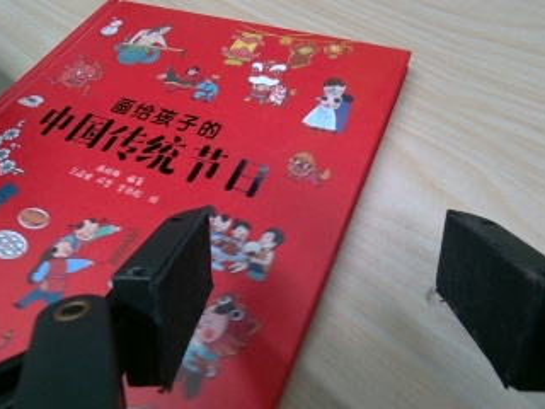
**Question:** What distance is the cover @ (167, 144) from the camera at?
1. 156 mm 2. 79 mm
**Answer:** 1. 156 mm

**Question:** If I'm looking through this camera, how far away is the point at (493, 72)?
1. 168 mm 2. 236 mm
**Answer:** 1. 168 mm

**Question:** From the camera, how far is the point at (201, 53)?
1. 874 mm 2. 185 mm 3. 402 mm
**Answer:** 2. 185 mm

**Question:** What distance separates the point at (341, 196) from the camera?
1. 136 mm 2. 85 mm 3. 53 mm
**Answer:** 1. 136 mm

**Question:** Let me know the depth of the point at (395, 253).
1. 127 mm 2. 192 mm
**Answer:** 1. 127 mm

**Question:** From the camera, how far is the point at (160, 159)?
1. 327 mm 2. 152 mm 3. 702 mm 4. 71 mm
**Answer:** 2. 152 mm

